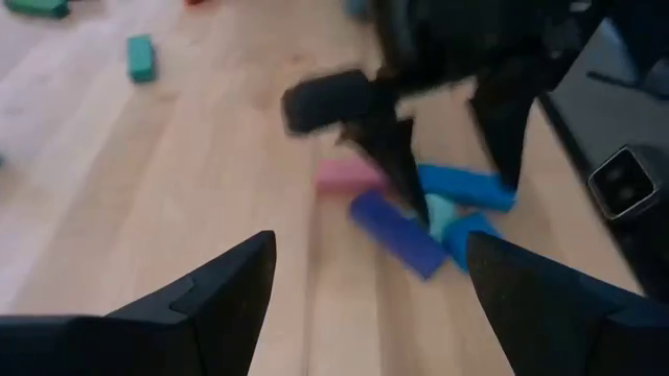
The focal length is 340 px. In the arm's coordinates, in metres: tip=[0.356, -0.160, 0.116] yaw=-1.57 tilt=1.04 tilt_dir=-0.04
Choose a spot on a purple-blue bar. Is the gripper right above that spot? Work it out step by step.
Purple-blue bar: pixel (397, 234)
Where the gripper would land: (338, 352)
Error right in the picture ≈ 0.041 m
Error up in the picture ≈ 0.075 m
Picture right, in the arm's axes = (cos(yaw), sin(yaw)) = (cos(-1.57), sin(-1.57)) = (0.001, -1.000)
Picture up, in the arm's axes = (-sin(yaw), cos(yaw)) = (1.000, 0.001)
Move = error right · picture right + error up · picture up = 0.041 · (0.001, -1.000) + 0.075 · (1.000, 0.001) = (0.075, -0.041) m
New position = tip + move = (0.356, -0.160) + (0.075, -0.041) = (0.431, -0.201) m
Length of the move = √(0.075² + (-0.041)²) = 0.085 m
Lined up (within 0.02 m)? 0.085 ≥ 0.02, so no
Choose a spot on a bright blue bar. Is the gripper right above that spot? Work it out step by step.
Bright blue bar: pixel (466, 188)
Where the gripper would land: (338, 352)
Error right in the picture ≈ 0.099 m
Error up in the picture ≈ 0.116 m
Picture right, in the arm's axes = (cos(yaw), sin(yaw)) = (cos(-1.57), sin(-1.57)) = (0.001, -1.000)
Picture up, in the arm's axes = (-sin(yaw), cos(yaw)) = (1.000, 0.001)
Move = error right · picture right + error up · picture up = 0.099 · (0.001, -1.000) + 0.116 · (1.000, 0.001) = (0.116, -0.099) m
New position = tip + move = (0.356, -0.160) + (0.116, -0.099) = (0.472, -0.259) m
Length of the move = √(0.116² + (-0.099)²) = 0.153 m
Lined up (within 0.02 m)? 0.153 ≥ 0.02, so no
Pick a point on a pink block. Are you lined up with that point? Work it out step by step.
Pink block: pixel (345, 174)
Where the gripper would land: (338, 352)
Error right in the picture ≈ 0.004 m
Error up in the picture ≈ 0.131 m
Picture right, in the arm's axes = (cos(yaw), sin(yaw)) = (cos(-1.57), sin(-1.57)) = (0.001, -1.000)
Picture up, in the arm's axes = (-sin(yaw), cos(yaw)) = (1.000, 0.001)
Move = error right · picture right + error up · picture up = 0.004 · (0.001, -1.000) + 0.131 · (1.000, 0.001) = (0.131, -0.004) m
New position = tip + move = (0.356, -0.160) + (0.131, -0.004) = (0.487, -0.164) m
Length of the move = √(0.131² + (-0.004)²) = 0.131 m
Lined up (within 0.02 m)? 0.131 ≥ 0.02, so no
